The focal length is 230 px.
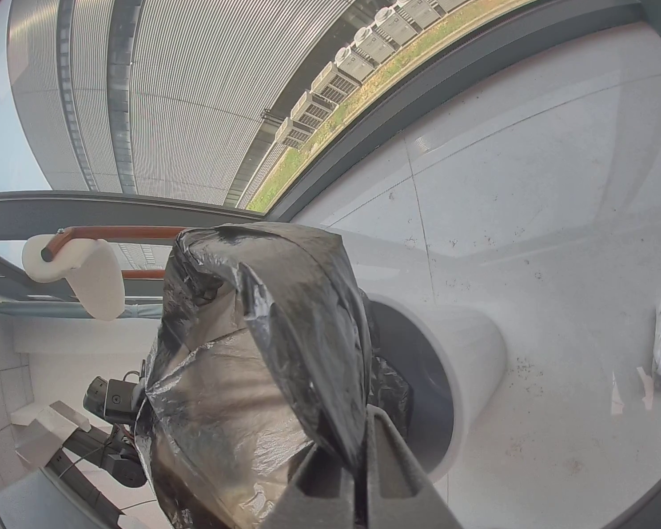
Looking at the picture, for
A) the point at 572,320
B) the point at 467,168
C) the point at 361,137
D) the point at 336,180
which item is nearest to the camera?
the point at 572,320

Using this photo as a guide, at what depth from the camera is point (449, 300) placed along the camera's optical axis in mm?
382

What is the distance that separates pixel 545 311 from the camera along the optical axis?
0.24 metres

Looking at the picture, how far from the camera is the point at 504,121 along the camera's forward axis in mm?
309

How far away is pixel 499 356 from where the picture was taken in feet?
0.85

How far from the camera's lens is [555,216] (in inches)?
9.54

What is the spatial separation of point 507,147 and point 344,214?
17.43 inches

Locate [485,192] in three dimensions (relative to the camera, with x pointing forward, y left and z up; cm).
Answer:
(34.0, -26.2, 13.1)

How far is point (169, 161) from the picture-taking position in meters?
0.73

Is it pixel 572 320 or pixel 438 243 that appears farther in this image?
pixel 438 243

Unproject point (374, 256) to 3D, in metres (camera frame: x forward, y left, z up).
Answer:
(0.553, -0.104, 0.021)

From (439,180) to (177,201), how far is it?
0.94 meters

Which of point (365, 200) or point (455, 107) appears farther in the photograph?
point (365, 200)

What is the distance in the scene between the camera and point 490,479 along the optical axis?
0.807 feet

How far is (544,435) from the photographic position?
20.0cm

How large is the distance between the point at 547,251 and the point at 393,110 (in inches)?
17.10

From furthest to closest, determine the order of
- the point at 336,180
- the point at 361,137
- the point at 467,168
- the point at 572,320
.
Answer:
the point at 336,180, the point at 361,137, the point at 467,168, the point at 572,320

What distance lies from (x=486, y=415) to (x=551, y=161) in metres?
0.43

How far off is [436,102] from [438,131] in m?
0.07

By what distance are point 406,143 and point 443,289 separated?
34.8 cm

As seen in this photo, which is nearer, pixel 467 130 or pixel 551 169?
pixel 551 169

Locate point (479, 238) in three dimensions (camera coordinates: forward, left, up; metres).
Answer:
(0.345, -0.251, 0.049)

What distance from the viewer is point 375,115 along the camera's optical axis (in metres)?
0.52
